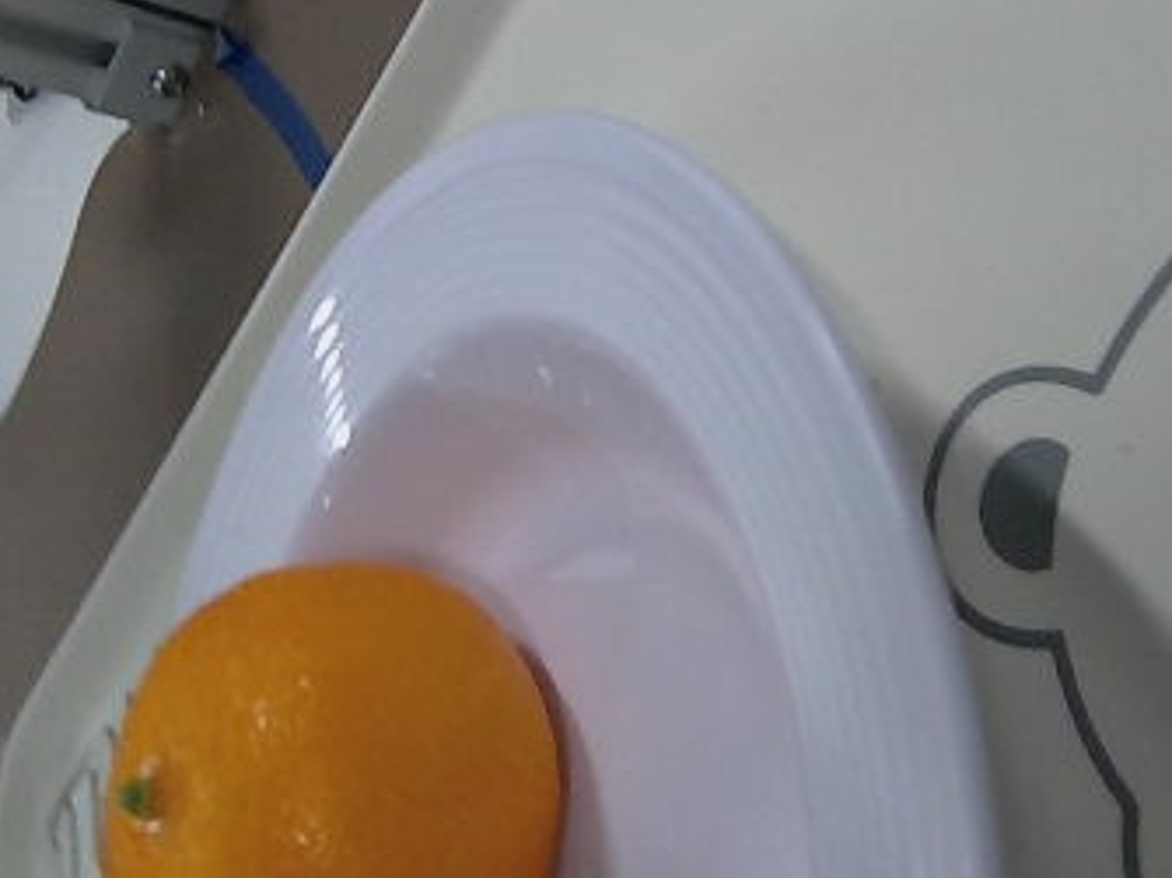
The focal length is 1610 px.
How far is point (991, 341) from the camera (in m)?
0.206
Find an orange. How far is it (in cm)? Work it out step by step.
Position in the image: (337, 792)
Endpoints: (106, 811), (561, 811)
Size in pixels = 561 - 106 = 455 px
True size: about 5.8 cm
Depth = focal length * true size / size in pixels = 1610 * 5.8 / 455 = 20.5 cm
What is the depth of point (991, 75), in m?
0.217
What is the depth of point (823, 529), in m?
0.151
